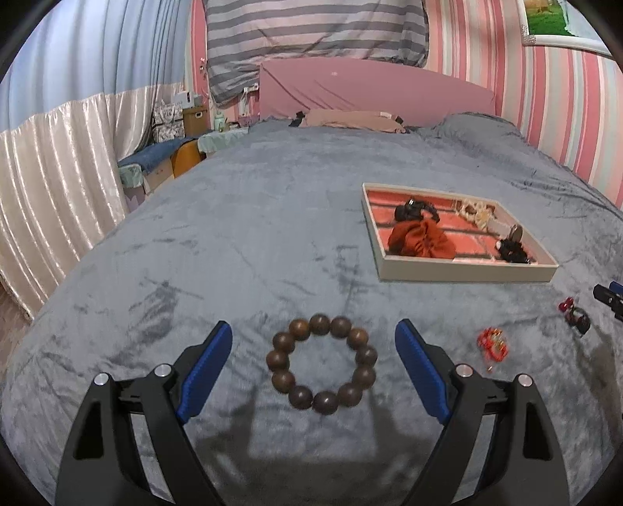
- the spot at pixel 415,375 depth from viewpoint: 8.5 centimetres.
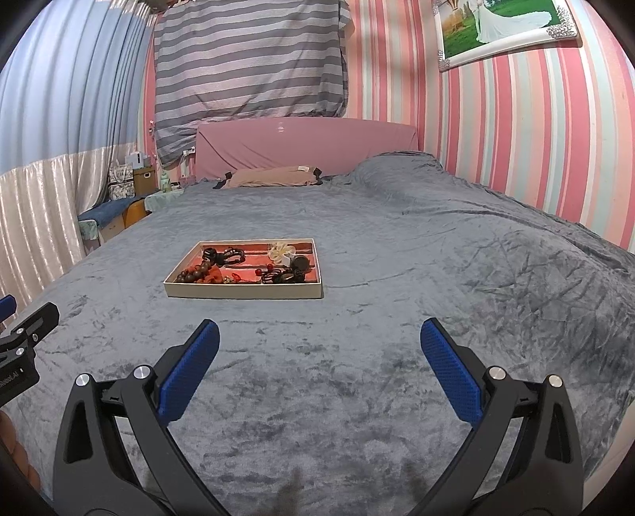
- the spot at pixel 509,177 depth from viewpoint: 99.8 centimetres.
